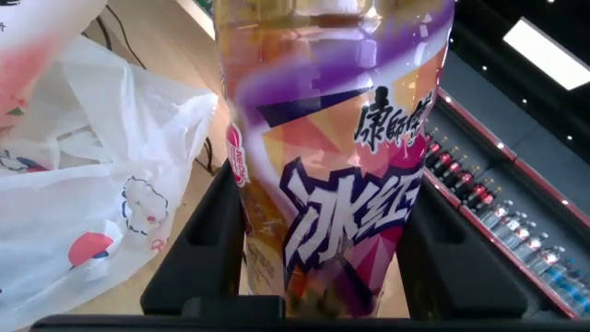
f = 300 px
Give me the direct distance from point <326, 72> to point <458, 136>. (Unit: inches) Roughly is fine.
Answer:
78 in
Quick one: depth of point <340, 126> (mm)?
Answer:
66 mm
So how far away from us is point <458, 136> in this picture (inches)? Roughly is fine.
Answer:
70 in
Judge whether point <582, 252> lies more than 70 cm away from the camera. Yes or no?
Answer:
Yes
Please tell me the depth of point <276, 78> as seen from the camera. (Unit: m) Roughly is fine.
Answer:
0.06 m
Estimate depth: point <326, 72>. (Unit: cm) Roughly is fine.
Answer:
6 cm
